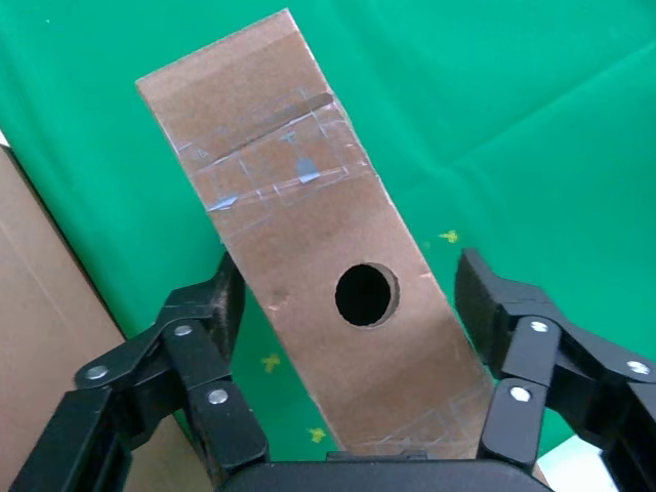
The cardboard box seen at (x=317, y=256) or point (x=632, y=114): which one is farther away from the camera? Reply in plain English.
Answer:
Measured from the camera, the farther of the cardboard box seen at (x=317, y=256) and point (x=632, y=114) is point (x=632, y=114).
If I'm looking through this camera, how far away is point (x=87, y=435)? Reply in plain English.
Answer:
The estimated depth of point (x=87, y=435) from the camera is 8.2 cm.
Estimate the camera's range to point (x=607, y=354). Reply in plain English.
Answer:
The estimated depth of point (x=607, y=354) from the camera is 10.6 cm.
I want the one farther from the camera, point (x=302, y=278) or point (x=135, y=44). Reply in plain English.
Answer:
Of point (x=302, y=278) and point (x=135, y=44), the more remote from the camera is point (x=135, y=44).
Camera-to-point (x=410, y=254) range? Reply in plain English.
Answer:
In camera coordinates, point (x=410, y=254) has a depth of 14.0 cm.
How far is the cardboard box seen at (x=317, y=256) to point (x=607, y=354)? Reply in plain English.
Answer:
Point (x=607, y=354) lies at a distance from the cardboard box seen at (x=317, y=256) of about 8.0 cm.
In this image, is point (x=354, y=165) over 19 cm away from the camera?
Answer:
no
